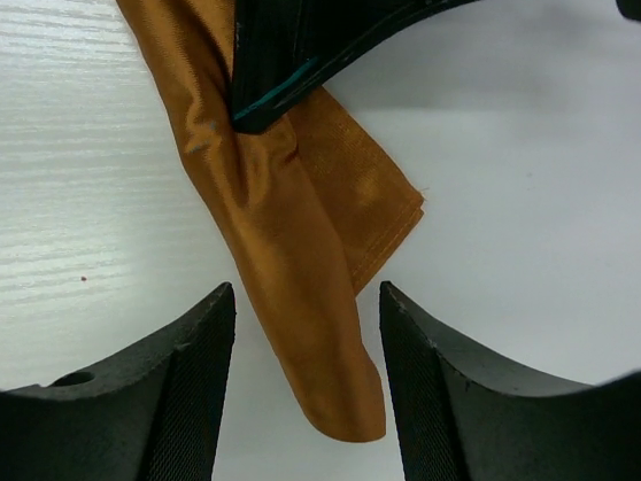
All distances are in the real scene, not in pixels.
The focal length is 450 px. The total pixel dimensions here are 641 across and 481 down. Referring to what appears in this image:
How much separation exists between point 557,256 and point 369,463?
15.2 centimetres

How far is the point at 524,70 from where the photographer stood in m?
0.229

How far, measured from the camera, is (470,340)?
100 millimetres

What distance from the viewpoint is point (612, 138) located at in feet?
0.828

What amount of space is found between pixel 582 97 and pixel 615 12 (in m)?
0.048

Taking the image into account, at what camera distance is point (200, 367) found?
10.4 cm

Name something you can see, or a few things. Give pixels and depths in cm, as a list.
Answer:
- napkin (290, 245): 18.9 cm

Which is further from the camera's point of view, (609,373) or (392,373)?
(609,373)

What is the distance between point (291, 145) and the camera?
192mm

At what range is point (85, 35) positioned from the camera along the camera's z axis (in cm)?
16.9

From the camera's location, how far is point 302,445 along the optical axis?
221 mm

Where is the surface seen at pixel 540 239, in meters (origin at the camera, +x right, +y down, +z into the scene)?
(0.120, -0.001, 0.247)

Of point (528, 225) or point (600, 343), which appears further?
point (600, 343)

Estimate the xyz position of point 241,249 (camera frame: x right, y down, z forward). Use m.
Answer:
(-0.033, 0.004, 0.186)

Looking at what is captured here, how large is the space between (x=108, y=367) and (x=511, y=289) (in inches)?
8.53

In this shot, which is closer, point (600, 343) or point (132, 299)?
point (132, 299)

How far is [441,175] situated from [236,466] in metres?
0.172

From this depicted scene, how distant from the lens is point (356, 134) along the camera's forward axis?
0.206 m
